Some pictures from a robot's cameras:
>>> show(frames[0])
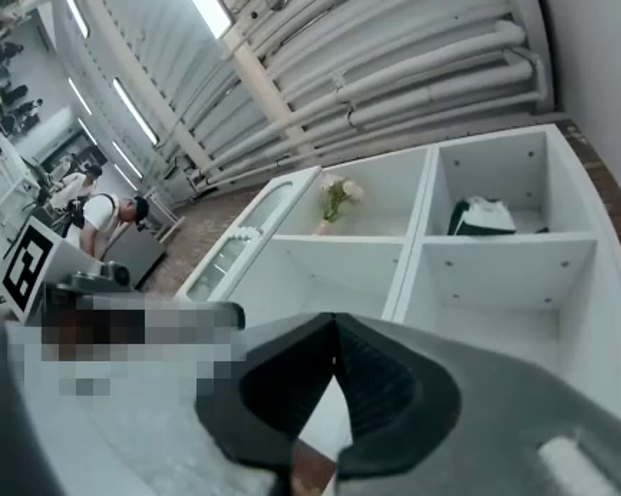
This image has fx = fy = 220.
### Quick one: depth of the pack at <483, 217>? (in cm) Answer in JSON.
{"answer_cm": 26.1}

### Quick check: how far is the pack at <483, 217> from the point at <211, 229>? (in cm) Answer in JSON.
{"answer_cm": 233.5}

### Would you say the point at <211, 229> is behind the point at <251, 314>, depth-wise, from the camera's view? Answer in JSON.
{"answer": true}

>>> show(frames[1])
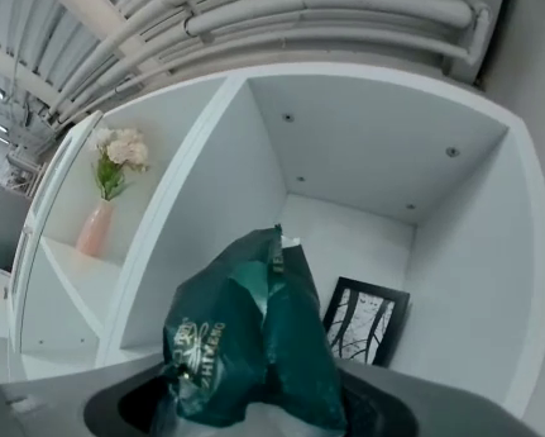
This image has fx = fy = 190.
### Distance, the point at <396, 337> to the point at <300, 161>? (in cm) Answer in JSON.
{"answer_cm": 28.9}

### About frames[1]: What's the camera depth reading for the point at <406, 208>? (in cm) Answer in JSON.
{"answer_cm": 29.4}

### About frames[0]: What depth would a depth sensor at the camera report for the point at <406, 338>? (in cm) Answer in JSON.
{"answer_cm": 8.0}

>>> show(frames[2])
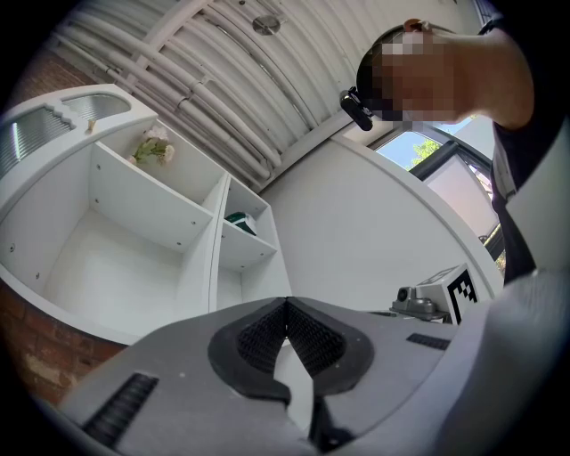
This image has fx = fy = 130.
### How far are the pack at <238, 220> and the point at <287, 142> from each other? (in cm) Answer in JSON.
{"answer_cm": 150.3}

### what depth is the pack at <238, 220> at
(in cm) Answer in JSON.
{"answer_cm": 44.9}

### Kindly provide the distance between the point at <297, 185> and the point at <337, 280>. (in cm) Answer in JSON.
{"answer_cm": 97.5}

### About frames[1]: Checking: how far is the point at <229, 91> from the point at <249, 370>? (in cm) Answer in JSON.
{"answer_cm": 23.9}

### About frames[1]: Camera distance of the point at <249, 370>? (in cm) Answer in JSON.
{"answer_cm": 5.5}

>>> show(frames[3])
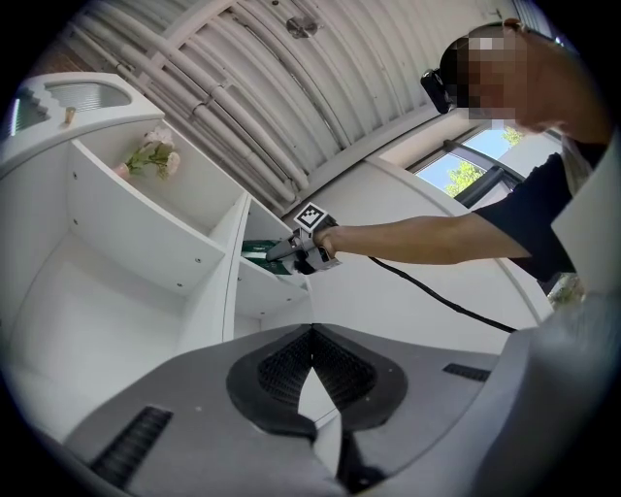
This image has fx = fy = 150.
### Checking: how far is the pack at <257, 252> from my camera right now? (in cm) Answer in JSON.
{"answer_cm": 37.4}

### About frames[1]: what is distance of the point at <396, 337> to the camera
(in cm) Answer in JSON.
{"answer_cm": 20.6}

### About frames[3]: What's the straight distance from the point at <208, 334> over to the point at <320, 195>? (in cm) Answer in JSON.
{"answer_cm": 145.8}

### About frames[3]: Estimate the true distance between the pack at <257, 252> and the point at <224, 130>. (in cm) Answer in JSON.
{"answer_cm": 99.9}

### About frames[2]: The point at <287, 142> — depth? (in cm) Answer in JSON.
{"answer_cm": 152.6}

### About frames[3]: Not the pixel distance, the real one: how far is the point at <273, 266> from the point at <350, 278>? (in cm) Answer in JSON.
{"answer_cm": 56.6}

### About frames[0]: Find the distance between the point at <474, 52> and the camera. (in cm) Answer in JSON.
{"answer_cm": 54.1}

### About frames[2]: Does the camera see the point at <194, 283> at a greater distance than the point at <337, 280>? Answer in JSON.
{"answer": false}

